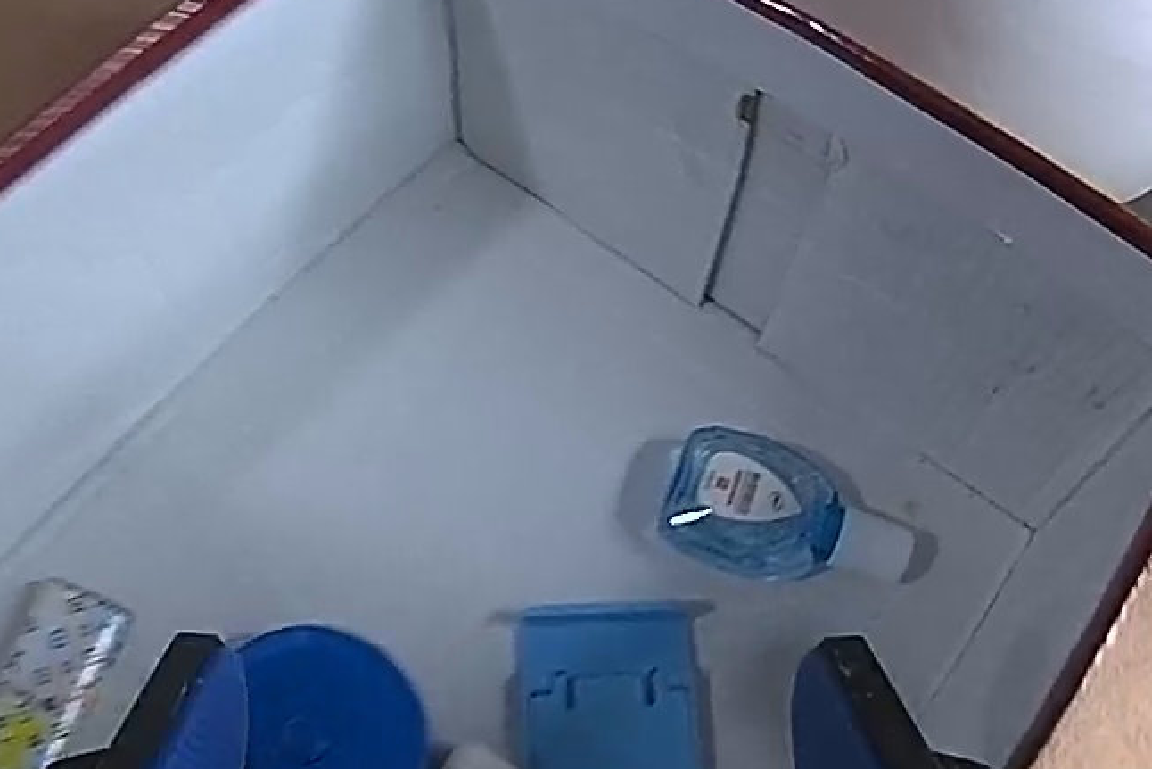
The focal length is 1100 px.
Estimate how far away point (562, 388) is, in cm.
26.4
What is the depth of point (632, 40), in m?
0.221
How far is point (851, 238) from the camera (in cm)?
21.9
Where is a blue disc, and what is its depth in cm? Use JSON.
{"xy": [336, 753], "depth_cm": 20.9}
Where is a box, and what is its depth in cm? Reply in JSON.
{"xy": [336, 311], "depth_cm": 27.4}
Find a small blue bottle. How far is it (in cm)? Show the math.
Pixel: (753, 504)
Opposite edges: (771, 578), (810, 460)
Span in the image = sqrt((810 - 771)^2 + (578 - 460)^2) = 124 px
Actual span: about 2.8 cm
Distance = focal length * actual span / span in the image = 1100 * 2.8 / 124 = 24.8 cm
